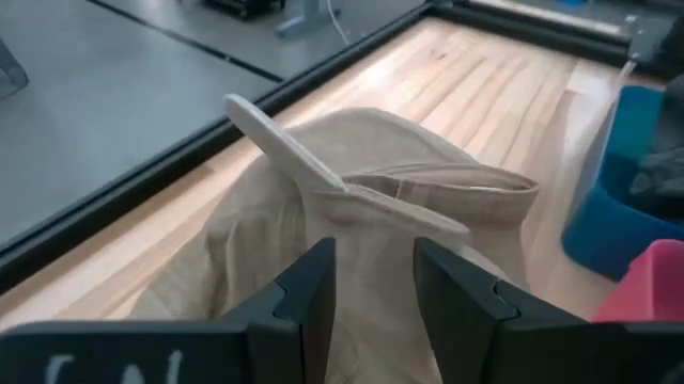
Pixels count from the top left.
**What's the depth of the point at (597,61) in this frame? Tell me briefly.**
Looks like 50.7 centimetres.

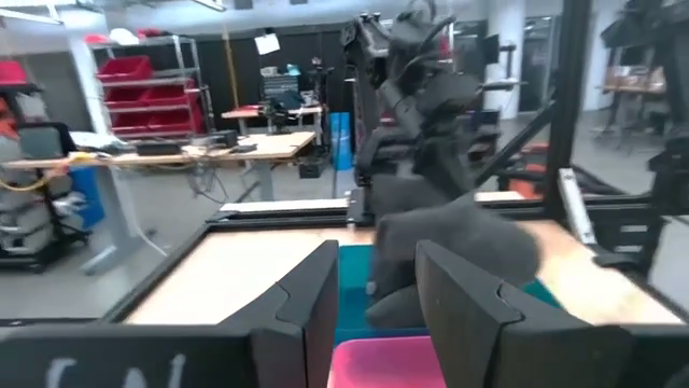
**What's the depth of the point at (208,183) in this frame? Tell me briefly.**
Looks like 215.8 centimetres.

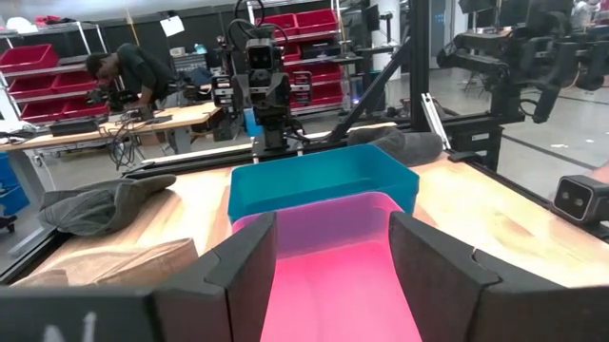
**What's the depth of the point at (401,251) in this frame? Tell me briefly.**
Looks like 9.4 centimetres.

